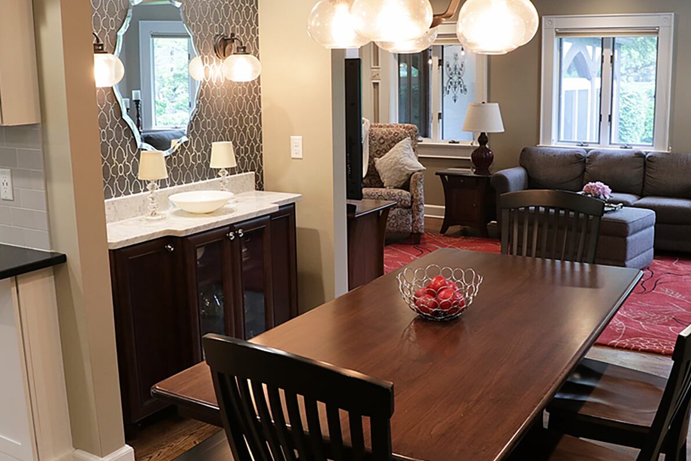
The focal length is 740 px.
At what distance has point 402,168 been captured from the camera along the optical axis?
719 cm

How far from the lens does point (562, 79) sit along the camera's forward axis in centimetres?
757

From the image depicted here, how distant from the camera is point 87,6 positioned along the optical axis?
273cm

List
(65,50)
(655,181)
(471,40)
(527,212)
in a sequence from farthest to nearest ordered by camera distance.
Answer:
(655,181) > (527,212) > (65,50) > (471,40)

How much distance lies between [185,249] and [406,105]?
5.35 meters

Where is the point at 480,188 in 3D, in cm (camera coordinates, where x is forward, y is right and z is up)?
(733, 135, 42)

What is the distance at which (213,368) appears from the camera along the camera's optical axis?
156 centimetres

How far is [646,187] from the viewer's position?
689cm

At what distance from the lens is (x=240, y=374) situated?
1505 mm

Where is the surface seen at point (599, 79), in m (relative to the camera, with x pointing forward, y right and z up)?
(7.45, 2.59, 1.54)

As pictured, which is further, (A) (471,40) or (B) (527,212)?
(B) (527,212)

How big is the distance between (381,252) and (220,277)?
181cm

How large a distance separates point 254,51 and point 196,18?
0.45 m

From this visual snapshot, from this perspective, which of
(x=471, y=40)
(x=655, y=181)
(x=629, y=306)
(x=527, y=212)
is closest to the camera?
(x=471, y=40)

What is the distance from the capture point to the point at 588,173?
7.16m

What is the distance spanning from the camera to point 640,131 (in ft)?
24.1

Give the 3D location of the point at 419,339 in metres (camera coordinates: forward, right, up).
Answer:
(2.18, 0.22, -0.32)

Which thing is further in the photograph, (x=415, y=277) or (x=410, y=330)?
(x=415, y=277)

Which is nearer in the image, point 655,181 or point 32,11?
point 32,11

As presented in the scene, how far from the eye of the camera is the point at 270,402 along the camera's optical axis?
1.47 m

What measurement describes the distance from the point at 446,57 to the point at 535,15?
6.04 m

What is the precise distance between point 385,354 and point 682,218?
16.9ft

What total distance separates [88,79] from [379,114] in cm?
567
